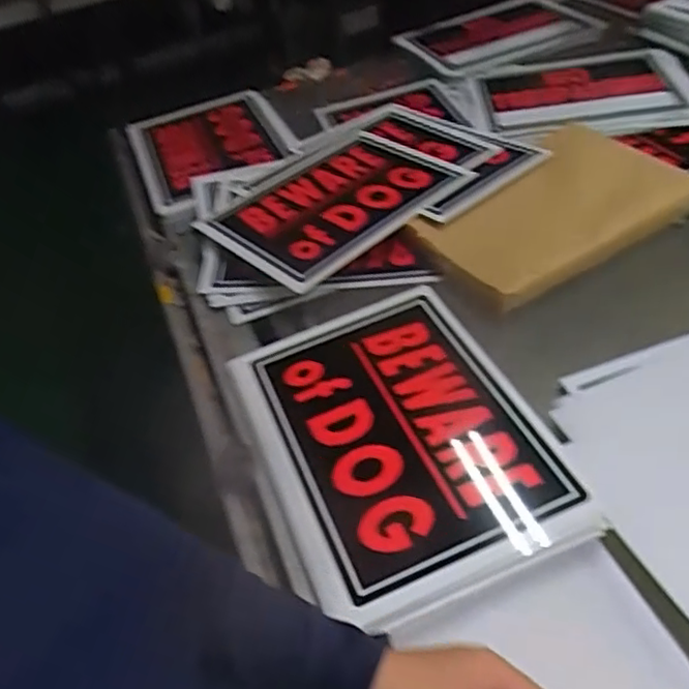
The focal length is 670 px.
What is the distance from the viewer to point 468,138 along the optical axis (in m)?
1.12

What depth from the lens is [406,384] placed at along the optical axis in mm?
725

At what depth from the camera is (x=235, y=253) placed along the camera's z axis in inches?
37.14

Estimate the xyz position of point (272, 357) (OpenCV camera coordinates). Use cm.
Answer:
(-8.5, 1.5, 78.7)

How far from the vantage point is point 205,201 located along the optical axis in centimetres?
106.3

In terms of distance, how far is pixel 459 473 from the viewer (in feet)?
2.09

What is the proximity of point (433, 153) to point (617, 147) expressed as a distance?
0.28 metres

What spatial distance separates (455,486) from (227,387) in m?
0.30

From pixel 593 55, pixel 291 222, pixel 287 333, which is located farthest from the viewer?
pixel 593 55

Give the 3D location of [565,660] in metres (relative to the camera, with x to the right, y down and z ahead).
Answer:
(0.171, 0.245, 0.516)

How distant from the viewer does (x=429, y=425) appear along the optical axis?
0.67 meters

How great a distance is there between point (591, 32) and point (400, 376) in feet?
3.51

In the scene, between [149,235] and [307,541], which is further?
[149,235]

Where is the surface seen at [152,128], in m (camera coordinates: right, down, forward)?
(-0.367, -0.413, 1.274)

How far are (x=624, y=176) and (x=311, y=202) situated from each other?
497mm

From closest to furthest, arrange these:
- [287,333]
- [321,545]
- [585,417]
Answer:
[321,545] < [585,417] < [287,333]

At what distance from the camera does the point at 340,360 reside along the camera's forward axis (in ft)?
2.52

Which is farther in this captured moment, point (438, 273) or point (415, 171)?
point (415, 171)

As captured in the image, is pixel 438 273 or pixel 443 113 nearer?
pixel 438 273

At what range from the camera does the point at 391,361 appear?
0.74 m

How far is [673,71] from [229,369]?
3.273ft

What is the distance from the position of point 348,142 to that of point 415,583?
2.649ft

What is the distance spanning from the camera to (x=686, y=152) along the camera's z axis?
105.3cm
